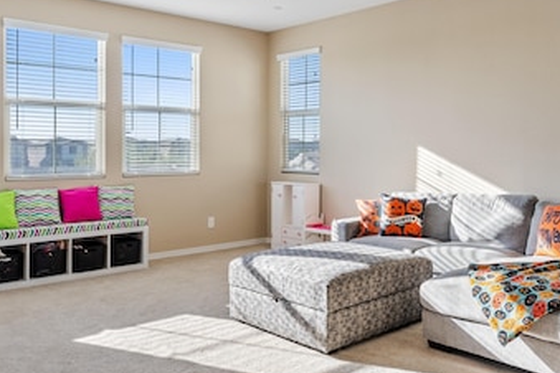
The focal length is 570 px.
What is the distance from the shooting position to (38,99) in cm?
618

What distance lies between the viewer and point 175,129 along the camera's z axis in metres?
7.14

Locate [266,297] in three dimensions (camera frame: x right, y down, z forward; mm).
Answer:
(-76, 765, 3995)

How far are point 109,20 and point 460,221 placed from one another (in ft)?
14.4

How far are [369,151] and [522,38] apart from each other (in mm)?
2189

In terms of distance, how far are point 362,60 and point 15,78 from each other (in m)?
3.56

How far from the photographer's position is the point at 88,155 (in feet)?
21.5

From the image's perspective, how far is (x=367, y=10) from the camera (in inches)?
250

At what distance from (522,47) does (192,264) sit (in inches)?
161

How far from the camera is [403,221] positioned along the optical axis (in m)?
5.13

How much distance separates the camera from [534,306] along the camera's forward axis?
285cm

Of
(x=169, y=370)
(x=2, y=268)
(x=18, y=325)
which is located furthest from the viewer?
(x=2, y=268)

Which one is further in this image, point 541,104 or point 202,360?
point 541,104

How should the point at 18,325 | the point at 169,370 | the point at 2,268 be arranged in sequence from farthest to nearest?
1. the point at 2,268
2. the point at 18,325
3. the point at 169,370

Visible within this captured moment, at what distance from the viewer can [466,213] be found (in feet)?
16.0

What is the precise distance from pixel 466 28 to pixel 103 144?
4.08 m

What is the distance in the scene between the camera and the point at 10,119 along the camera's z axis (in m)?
6.05

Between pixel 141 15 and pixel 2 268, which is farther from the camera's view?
pixel 141 15

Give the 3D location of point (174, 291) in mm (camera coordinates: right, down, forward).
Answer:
(-915, 931, 5304)

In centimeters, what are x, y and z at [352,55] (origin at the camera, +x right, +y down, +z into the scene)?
(86, -154, 655)

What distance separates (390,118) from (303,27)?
6.39 ft

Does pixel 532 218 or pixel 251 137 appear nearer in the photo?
pixel 532 218

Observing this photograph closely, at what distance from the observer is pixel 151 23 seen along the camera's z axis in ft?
22.4
